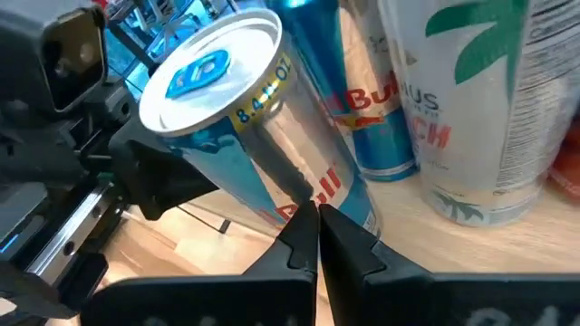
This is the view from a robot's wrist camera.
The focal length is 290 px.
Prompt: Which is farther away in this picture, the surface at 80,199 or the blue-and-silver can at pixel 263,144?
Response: The surface at 80,199.

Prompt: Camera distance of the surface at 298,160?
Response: 9.4 cm.

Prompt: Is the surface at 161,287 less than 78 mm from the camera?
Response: Yes.

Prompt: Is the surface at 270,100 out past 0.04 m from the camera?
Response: Yes.

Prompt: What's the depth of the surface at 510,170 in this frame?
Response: 10.7 cm.

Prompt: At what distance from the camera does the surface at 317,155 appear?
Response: 9.9 cm.

